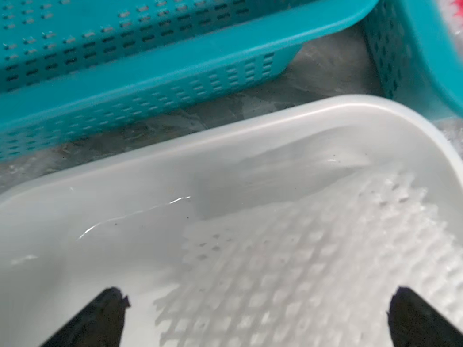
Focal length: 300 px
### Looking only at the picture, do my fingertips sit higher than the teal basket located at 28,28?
No.

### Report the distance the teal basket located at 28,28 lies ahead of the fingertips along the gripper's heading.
Close to 0.186 m.

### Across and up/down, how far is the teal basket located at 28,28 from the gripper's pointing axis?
Move 0.184 m to the left and 0.056 m up.

